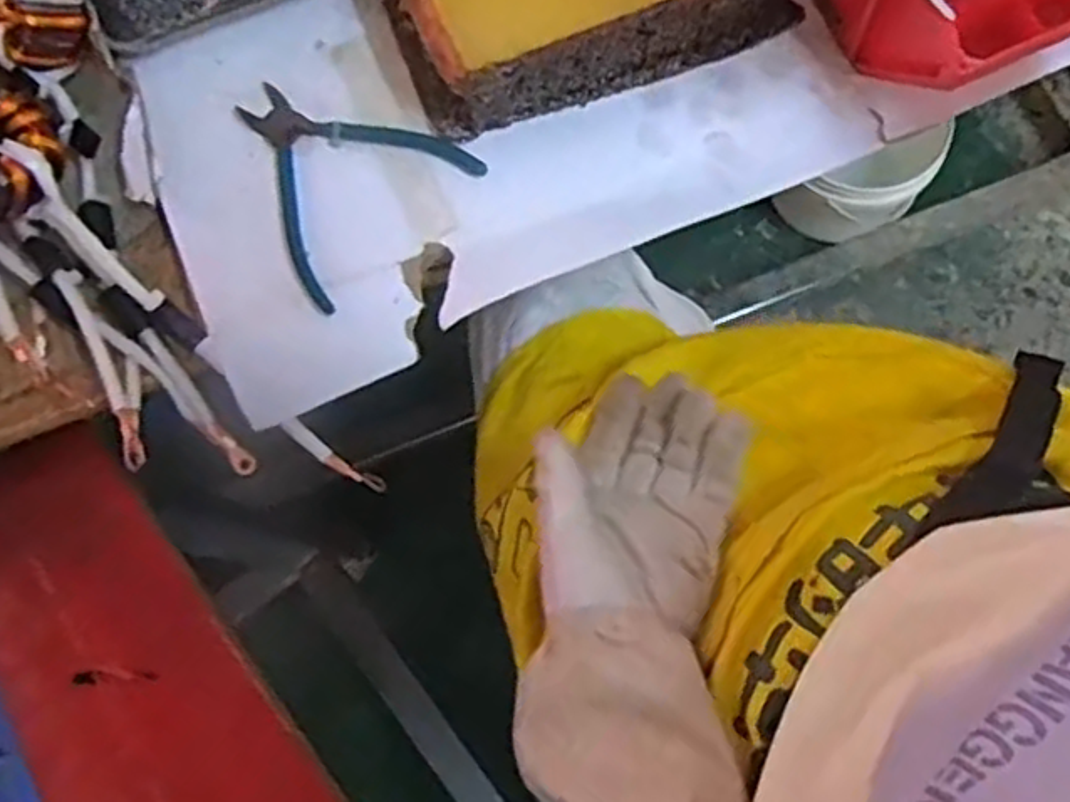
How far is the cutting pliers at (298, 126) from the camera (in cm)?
58.3
